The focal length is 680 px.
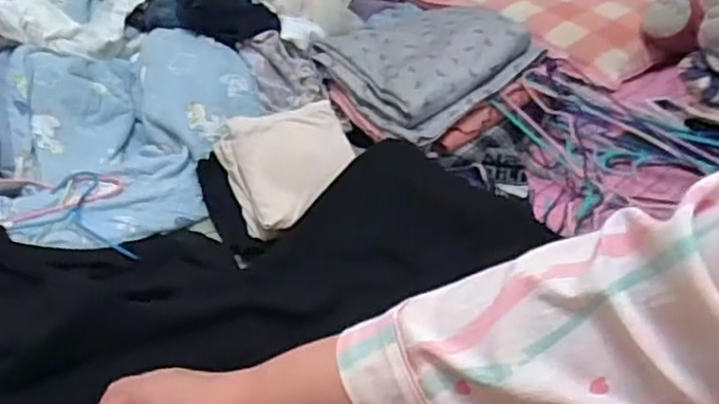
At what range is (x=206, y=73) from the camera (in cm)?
93.9

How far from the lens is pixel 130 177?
2.706 ft

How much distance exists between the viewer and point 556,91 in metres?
1.012

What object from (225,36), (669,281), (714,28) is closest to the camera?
(669,281)

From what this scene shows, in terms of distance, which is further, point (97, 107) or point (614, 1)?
point (614, 1)

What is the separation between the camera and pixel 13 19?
935mm

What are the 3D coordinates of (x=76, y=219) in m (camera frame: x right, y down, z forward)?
(-0.323, 0.021, 0.742)

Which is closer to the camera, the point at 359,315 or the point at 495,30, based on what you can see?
the point at 359,315

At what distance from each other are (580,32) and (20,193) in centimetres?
97.1

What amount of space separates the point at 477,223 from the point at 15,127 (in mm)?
604

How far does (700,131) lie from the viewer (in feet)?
3.333

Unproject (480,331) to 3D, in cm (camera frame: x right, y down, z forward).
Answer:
(6.4, 6.9, 38.0)

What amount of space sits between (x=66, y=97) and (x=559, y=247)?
0.750 meters

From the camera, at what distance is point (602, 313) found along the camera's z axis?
36.0 cm

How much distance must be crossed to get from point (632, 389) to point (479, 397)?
0.075 m

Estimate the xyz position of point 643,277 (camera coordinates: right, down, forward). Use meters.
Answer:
(0.137, 0.036, 0.352)

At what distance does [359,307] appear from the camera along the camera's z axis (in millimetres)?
697

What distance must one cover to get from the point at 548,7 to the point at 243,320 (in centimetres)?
96.9

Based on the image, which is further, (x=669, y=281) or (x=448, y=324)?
(x=448, y=324)

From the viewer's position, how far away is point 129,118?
94.9 centimetres

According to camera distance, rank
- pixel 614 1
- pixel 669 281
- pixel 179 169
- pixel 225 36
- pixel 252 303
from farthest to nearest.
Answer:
pixel 614 1, pixel 225 36, pixel 179 169, pixel 252 303, pixel 669 281

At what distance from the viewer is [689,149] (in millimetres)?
984

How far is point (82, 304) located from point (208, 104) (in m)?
0.355
